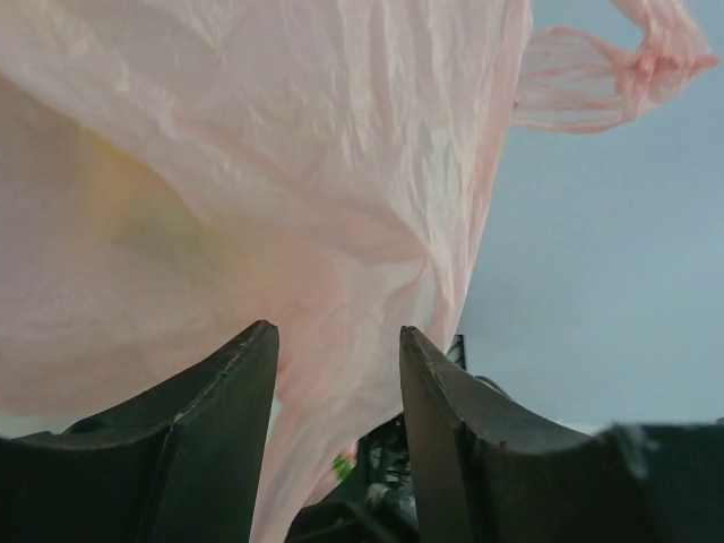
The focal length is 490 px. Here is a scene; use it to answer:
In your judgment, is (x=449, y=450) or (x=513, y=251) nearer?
(x=449, y=450)

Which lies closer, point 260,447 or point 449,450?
point 449,450

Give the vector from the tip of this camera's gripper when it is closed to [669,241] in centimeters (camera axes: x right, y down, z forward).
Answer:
(46.4, -6.3, 58.1)

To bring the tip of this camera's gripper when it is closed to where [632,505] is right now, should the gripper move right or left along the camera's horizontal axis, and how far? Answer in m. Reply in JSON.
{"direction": "right", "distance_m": 0.025}

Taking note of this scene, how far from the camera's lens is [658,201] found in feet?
2.393

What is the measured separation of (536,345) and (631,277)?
0.606ft

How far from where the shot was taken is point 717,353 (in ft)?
2.360

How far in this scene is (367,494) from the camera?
55.9 cm

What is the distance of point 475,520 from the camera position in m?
0.059

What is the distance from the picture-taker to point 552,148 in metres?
0.786

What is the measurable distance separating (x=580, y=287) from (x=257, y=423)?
2.538 feet

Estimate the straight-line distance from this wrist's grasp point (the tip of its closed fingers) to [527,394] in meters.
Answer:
0.795

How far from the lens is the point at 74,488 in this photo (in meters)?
0.047

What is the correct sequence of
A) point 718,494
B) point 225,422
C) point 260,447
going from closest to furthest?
point 718,494 → point 225,422 → point 260,447

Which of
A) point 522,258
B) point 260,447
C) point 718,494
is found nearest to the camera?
point 718,494

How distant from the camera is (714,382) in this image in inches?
28.59

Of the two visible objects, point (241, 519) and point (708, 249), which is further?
point (708, 249)

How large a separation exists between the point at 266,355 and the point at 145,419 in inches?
2.24

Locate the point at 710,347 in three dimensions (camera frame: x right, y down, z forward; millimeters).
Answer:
(514, 113, 722)

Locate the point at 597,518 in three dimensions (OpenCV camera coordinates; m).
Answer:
(0.017, 0.018, 0.035)

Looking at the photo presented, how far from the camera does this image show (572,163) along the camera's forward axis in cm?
77.5

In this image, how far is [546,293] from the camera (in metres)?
0.821

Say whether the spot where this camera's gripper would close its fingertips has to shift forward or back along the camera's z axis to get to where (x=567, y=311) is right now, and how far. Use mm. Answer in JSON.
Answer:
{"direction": "forward", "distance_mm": 661}

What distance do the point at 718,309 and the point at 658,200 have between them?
0.586ft

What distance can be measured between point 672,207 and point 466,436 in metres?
0.798

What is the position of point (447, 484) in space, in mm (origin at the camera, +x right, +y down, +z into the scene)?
(13, 31, 72)

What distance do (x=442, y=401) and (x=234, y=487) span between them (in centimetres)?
4.8
